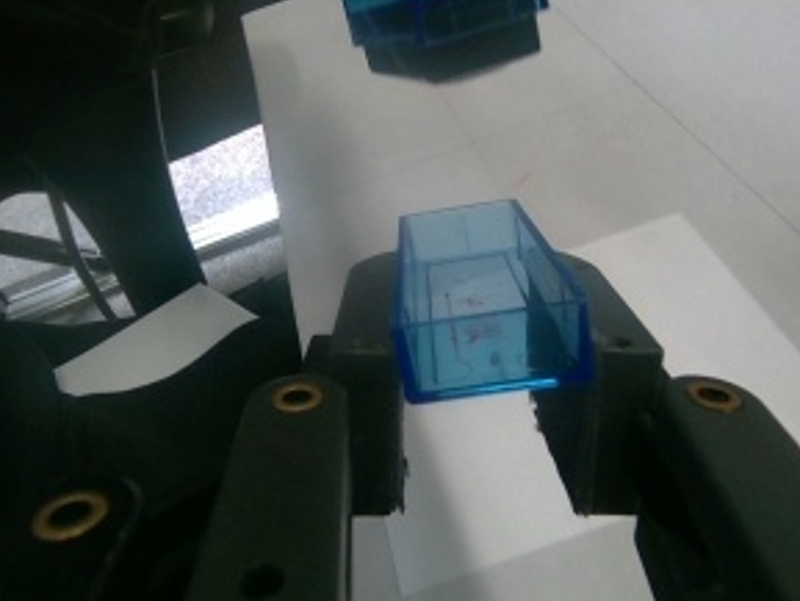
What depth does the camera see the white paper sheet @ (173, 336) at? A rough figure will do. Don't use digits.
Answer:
thirty-two centimetres
